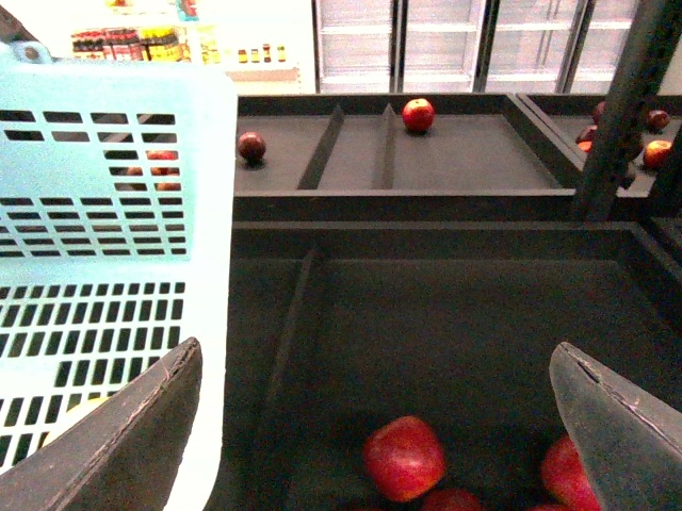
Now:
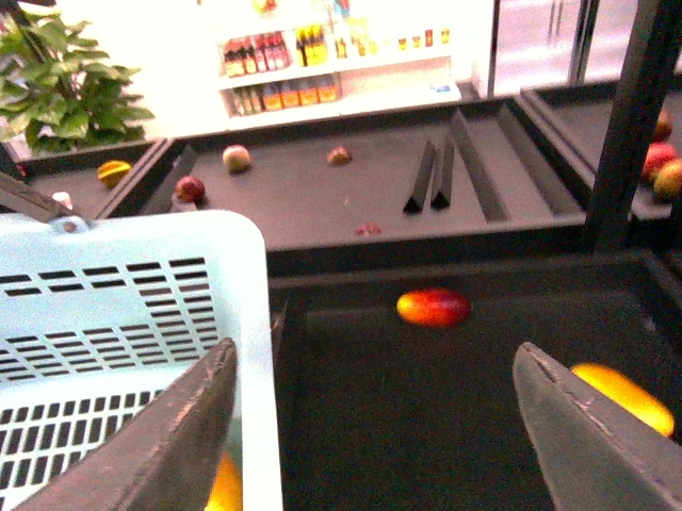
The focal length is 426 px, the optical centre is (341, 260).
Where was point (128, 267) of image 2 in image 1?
[92, 116]
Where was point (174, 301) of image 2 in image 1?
[140, 171]
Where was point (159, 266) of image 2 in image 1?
[126, 120]
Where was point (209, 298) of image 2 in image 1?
[177, 171]
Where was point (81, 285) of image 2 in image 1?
[41, 134]
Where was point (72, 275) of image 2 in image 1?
[32, 118]
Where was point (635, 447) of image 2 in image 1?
on the gripper
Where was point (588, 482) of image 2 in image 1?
on the gripper
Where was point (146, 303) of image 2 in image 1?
[109, 171]
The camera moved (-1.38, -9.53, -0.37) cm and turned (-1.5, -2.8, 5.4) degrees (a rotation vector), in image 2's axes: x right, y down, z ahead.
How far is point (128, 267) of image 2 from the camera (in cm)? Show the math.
In image 1: (92, 116)
Lens distortion: small
Corrected for the turn = (92, 116) rotated by (1.5, 2.8, -5.4) degrees = (105, 130)
Parallax in y = 130 - 267 = -137 px
Pixels from centre = 130 - 260 = -130 px
Depth = (focal length × move down - pixels from centre × move ahead) / parallax = (426 × (-9.53) - (-130) × (-0.37)) / (-137) = (-4059.78 - 48.1) / (-137) = -4107.88 / (-137) = 30.0 cm
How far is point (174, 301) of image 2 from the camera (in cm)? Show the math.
In image 1: (140, 171)
Lens distortion: small
Corrected for the turn = (140, 171) rotated by (1.5, 2.8, -5.4) degrees = (156, 179)
Parallax in y = 179 - 301 = -122 px
Pixels from centre = 179 - 260 = -81 px
Depth = (focal length × move down - pixels from centre × move ahead) / parallax = (426 × (-9.53) - (-81) × (-0.37)) / (-122) = (-4059.78 - 29.97) / (-122) = -4089.75 / (-122) = 33.5 cm
